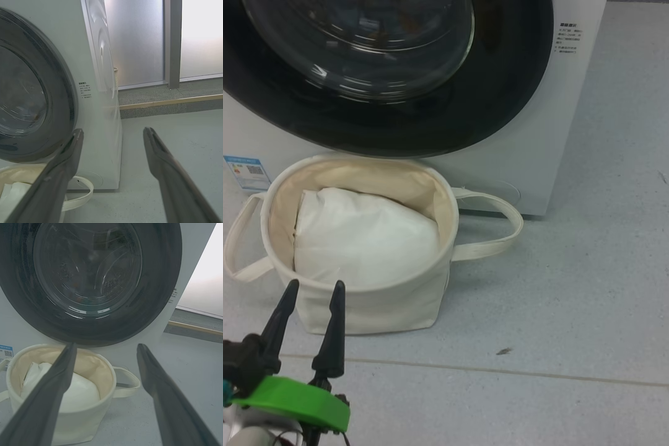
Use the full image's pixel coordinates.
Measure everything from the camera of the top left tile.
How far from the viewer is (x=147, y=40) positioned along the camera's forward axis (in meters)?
1.194

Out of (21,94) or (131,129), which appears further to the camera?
(131,129)

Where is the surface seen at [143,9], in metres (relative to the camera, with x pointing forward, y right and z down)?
(1.092, 0.227, -0.742)

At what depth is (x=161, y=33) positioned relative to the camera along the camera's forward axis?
116.4 centimetres

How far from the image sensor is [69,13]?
0.361 meters

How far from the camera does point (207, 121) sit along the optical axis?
0.997 m

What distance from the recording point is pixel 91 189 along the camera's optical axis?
503mm

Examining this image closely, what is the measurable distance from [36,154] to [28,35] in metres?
0.372

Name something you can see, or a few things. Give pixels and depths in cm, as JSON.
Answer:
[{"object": "raised ledge", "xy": [209, 97], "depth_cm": 107.5}]

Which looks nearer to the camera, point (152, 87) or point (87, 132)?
point (87, 132)

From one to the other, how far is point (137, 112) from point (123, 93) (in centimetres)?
24.9

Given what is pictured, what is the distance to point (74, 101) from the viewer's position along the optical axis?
428 millimetres

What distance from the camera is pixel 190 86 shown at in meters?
1.247

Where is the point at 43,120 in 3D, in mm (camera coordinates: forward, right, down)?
(514, -228, 31)

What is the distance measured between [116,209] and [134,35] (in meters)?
1.148

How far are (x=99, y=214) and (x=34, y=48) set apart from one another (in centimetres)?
60.1

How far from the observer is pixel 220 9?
3.485ft

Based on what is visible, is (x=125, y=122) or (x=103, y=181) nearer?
(x=103, y=181)
